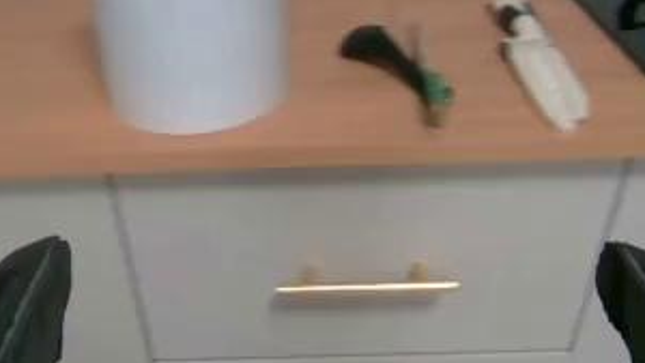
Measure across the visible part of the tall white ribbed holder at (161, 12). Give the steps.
True span: about 12.7 cm
Endpoints: (96, 14), (283, 10)
Span in pixels = sqrt((283 - 96)^2 + (14 - 10)^2) = 187 px
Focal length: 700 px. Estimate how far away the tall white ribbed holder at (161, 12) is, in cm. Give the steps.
Depth = focal length * true span / span in pixels = 700 * 12.7 / 187 = 47.5 cm
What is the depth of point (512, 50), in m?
0.57
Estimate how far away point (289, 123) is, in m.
0.51
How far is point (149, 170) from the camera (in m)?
0.49
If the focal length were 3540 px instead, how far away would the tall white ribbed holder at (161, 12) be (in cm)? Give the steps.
Depth = focal length * true span / span in pixels = 3540 * 12.7 / 187 = 240.4 cm
